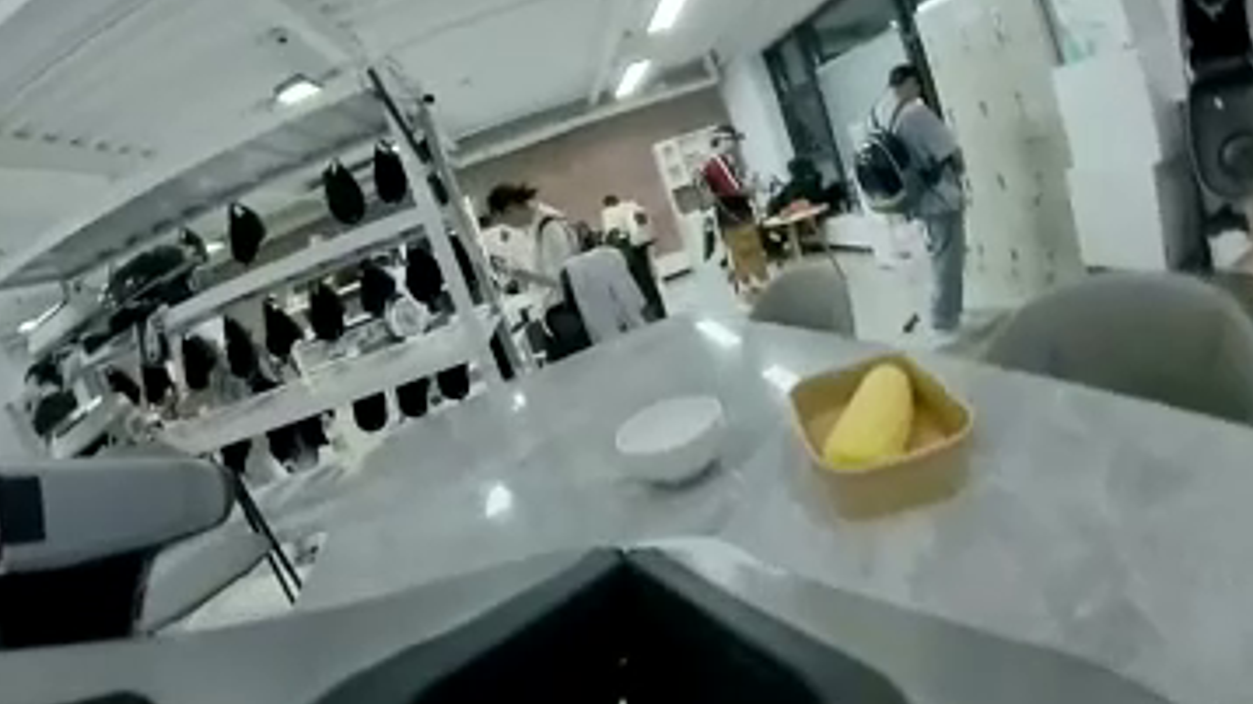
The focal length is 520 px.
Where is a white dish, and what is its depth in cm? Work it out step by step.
Position in the image: (666, 443)
Endpoints: (617, 441), (719, 441)
Size in pixels = 719 - 617 = 102 px
True size ~ 9.1 cm
Distance from the camera = focal length * true size / size in pixels = 520 * 9.1 / 102 = 46.4 cm
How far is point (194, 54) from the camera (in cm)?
224.3
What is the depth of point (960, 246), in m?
2.583
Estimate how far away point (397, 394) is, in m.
2.054
